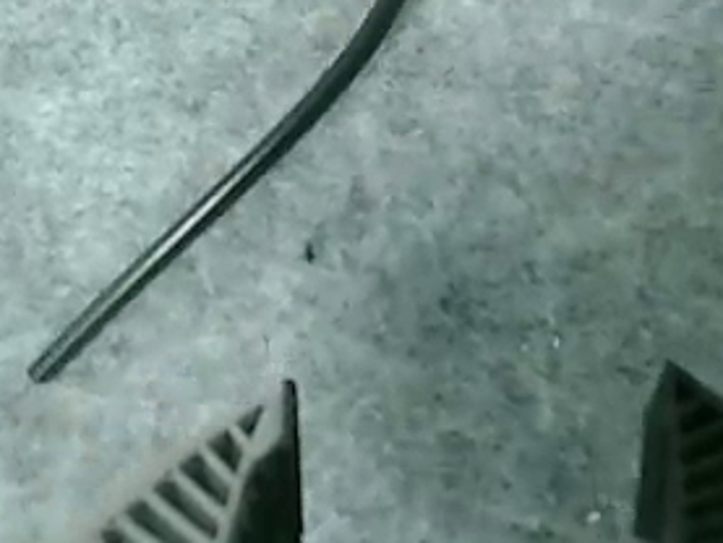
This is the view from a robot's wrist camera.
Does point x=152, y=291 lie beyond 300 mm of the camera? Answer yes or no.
no
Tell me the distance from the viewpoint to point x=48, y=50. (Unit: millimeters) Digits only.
162
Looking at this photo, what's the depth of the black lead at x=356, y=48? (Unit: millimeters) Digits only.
150
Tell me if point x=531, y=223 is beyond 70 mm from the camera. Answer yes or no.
yes
